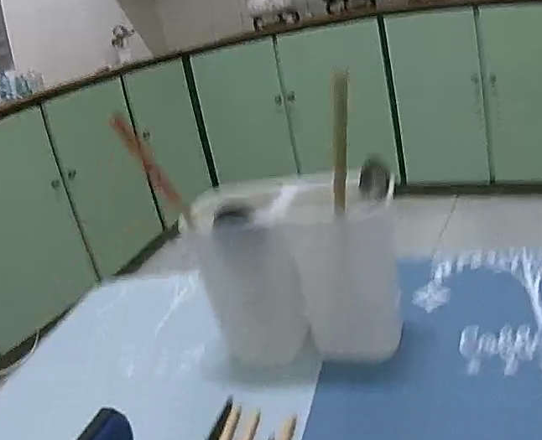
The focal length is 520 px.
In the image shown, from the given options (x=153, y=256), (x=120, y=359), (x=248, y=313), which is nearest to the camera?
(x=248, y=313)

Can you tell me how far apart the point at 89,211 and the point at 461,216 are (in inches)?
53.71

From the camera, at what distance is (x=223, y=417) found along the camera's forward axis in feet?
1.122

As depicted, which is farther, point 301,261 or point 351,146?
point 351,146

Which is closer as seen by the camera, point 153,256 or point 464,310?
point 464,310

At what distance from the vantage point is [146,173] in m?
2.106

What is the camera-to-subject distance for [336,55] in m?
1.996

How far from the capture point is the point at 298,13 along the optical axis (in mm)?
2340

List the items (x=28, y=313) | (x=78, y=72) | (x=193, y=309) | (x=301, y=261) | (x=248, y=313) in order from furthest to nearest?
(x=78, y=72)
(x=28, y=313)
(x=193, y=309)
(x=248, y=313)
(x=301, y=261)

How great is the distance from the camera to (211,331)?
457mm

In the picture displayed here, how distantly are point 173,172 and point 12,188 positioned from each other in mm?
844

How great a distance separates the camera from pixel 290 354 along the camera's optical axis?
0.394 m

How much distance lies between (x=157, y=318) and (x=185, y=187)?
1.880 m

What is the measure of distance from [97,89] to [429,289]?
174.7 cm

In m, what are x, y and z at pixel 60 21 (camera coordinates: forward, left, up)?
(2.309, 1.079, 1.008)

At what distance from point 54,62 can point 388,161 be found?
1658 millimetres

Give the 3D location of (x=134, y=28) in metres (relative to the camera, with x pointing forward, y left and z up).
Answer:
(2.744, 0.801, 1.098)

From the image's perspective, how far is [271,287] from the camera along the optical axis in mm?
370

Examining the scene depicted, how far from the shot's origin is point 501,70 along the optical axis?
5.599 feet

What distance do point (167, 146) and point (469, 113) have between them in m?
1.270

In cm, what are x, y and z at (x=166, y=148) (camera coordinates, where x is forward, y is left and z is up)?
(223.0, 46.3, 31.7)

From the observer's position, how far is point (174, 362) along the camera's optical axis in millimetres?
426
